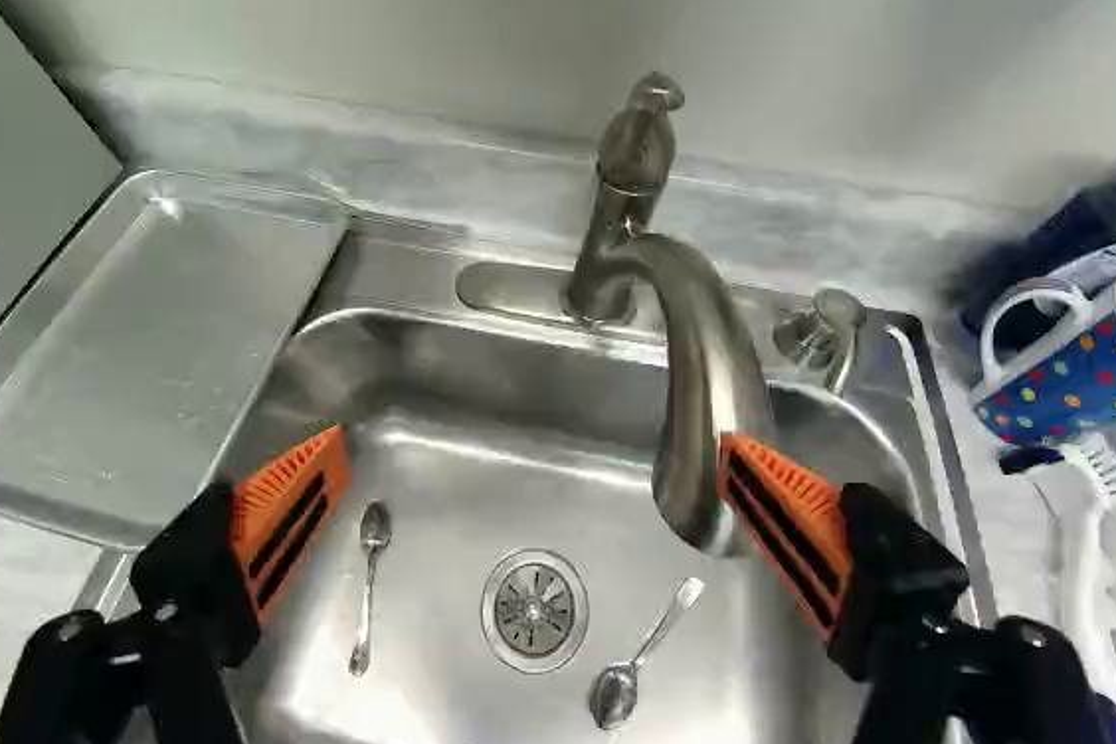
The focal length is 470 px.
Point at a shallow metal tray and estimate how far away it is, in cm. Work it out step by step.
Location: (139, 353)
Edges: (17, 515), (266, 187)
Span in the image = sqrt((266 - 17)^2 + (515 - 187)^2) = 412 px
Physical span: about 32.7 cm
Distance from the camera = focal length * physical span / span in the image = 470 * 32.7 / 412 = 37.3 cm
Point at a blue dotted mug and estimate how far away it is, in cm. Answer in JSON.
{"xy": [1073, 365], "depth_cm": 32.4}
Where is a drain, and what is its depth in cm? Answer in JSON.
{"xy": [535, 610], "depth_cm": 51.3}
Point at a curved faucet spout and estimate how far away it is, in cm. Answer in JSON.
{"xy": [705, 398], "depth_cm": 18.8}
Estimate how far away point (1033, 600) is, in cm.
33.4
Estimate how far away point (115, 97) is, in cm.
44.0
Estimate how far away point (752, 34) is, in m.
0.326
